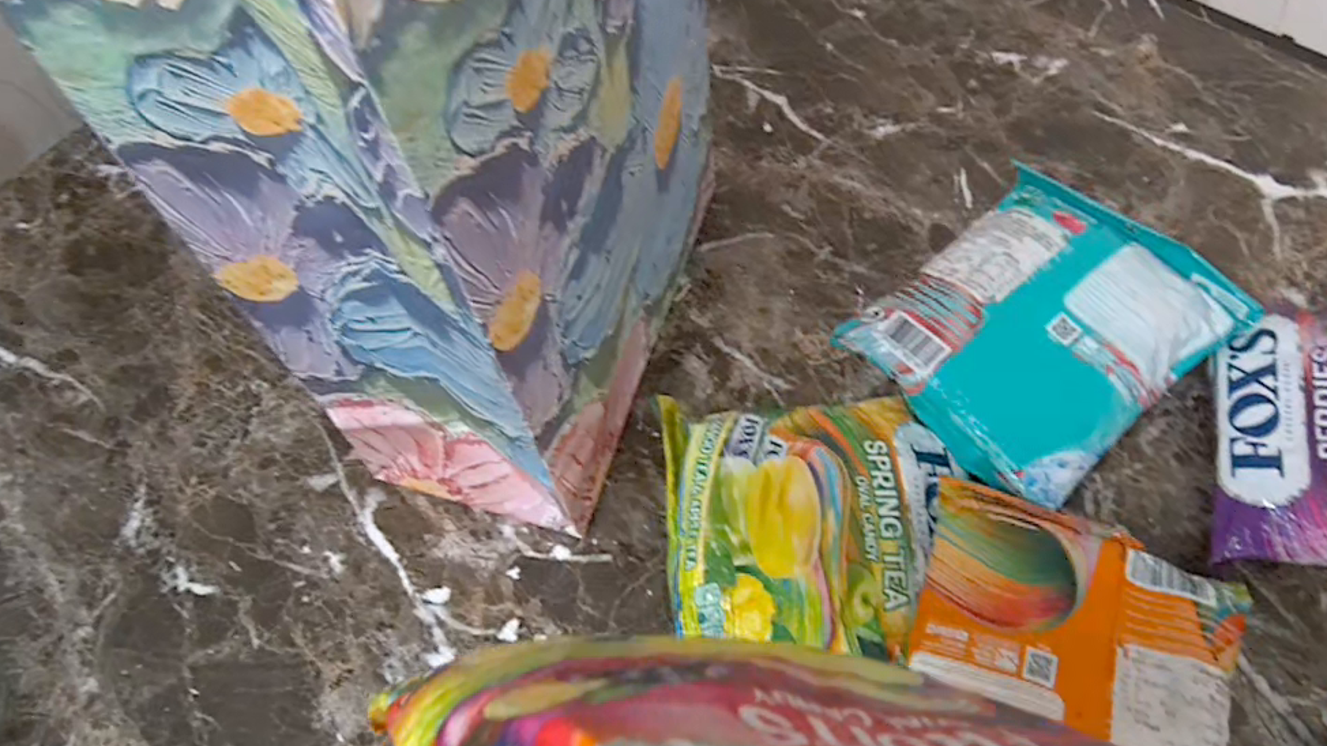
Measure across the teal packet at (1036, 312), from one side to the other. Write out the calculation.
True span ≈ 11.5 cm
Edges: (963, 233), (1135, 418)
Span in pixels = sqrt((1135 - 963)^2 + (418 - 233)^2) = 253 px
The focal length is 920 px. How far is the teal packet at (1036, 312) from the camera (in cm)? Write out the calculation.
Distance = focal length * true span / span in pixels = 920 * 11.5 / 253 = 41.8 cm
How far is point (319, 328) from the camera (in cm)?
33.7
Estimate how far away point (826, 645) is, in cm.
36.3
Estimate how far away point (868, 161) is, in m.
0.521
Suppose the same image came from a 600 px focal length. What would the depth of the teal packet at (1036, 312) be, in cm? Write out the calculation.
Distance = focal length * true span / span in pixels = 600 * 11.5 / 253 = 27.3 cm
